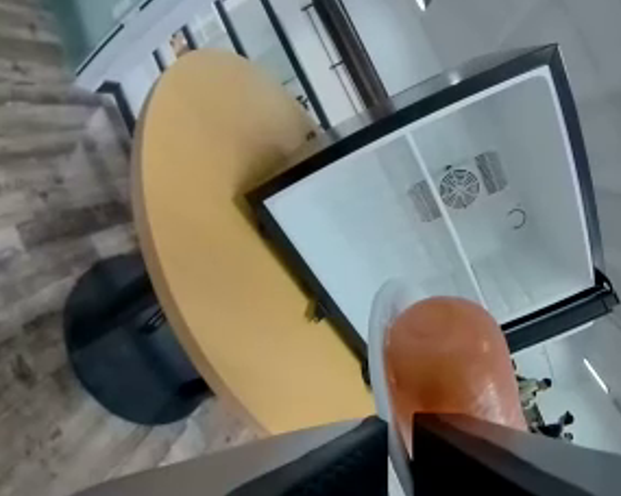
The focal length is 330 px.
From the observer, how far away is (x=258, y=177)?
0.58 m

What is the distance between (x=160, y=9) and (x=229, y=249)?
1.14 m

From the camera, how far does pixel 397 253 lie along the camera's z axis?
692mm

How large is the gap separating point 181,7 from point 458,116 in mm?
1122

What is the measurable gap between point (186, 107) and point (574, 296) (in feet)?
2.28

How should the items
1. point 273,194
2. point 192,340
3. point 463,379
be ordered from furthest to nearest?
point 273,194 > point 192,340 > point 463,379

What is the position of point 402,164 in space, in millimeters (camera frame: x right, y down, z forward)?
(170, -163, 601)

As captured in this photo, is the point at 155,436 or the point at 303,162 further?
the point at 155,436

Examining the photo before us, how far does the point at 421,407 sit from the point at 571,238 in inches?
20.51

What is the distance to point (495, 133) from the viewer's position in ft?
1.75

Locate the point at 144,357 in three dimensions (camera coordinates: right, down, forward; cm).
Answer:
(-52.0, 33.1, 98.9)

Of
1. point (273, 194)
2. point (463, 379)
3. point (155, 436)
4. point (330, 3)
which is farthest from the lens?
point (330, 3)

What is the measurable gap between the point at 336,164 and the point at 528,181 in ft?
1.37

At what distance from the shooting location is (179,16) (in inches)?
43.58

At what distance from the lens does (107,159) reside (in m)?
1.24

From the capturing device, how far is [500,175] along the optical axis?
0.57 meters

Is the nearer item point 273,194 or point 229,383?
point 229,383

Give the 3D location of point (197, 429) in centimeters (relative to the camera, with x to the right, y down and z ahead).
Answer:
(-39.1, 58.2, 101.3)

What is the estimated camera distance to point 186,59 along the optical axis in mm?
516

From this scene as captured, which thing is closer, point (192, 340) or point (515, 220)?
point (192, 340)

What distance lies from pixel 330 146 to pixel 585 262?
1.476ft

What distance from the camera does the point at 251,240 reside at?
0.49 metres

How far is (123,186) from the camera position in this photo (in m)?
1.25
